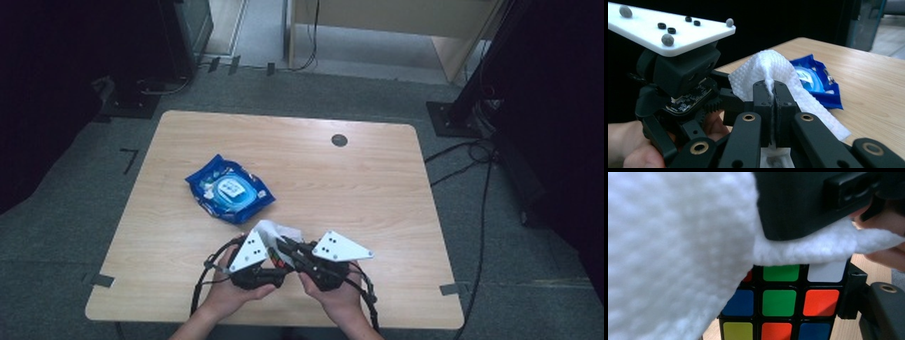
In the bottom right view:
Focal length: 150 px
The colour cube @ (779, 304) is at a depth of 8.4 cm.
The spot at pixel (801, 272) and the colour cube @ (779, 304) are 2.2 cm apart.
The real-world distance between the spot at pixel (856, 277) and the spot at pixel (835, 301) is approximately 1.7 cm.
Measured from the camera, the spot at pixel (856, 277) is 8.0 cm away.
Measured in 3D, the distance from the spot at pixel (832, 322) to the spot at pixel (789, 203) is 8.3 cm.
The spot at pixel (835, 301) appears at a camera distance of 8.5 cm.
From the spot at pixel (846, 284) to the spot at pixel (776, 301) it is 3.8 cm.
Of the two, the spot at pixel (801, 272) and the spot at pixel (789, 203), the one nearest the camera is the spot at pixel (789, 203).
